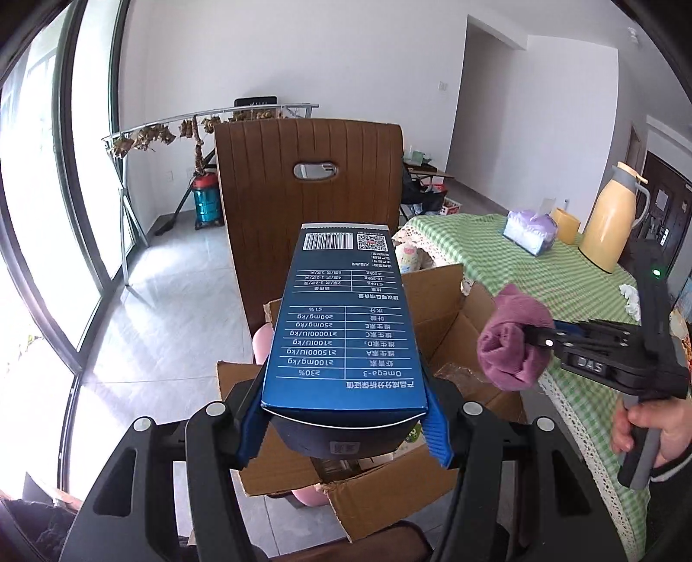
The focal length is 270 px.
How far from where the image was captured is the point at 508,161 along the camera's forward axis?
8.769 feet

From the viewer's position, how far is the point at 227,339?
1.153 metres

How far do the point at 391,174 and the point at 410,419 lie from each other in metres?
0.544

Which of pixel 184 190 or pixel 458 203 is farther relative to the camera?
pixel 458 203

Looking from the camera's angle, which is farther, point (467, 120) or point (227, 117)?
point (467, 120)

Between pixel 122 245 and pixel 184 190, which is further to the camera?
pixel 184 190

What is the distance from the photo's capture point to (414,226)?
502 mm

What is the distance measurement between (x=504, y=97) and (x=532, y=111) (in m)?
0.498

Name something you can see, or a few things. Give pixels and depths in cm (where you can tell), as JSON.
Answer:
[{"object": "long blue carton", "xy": [342, 320], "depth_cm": 11.4}, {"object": "purple tissue pack", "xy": [530, 231], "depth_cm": 43.3}, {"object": "yellow thermos jug", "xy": [610, 221]}, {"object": "cardboard box", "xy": [437, 320], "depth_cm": 39.3}]

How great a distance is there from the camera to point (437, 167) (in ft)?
8.339

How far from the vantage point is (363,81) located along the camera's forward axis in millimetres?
1763

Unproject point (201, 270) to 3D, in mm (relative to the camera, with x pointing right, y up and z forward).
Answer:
(-916, 127, 1552)

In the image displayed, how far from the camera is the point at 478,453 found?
5.5 centimetres

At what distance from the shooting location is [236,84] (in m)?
1.480

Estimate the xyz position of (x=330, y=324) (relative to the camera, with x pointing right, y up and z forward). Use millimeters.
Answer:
(-5, -14, 112)

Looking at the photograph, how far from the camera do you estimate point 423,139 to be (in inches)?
90.00

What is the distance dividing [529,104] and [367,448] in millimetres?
3783

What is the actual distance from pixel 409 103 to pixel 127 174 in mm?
2514
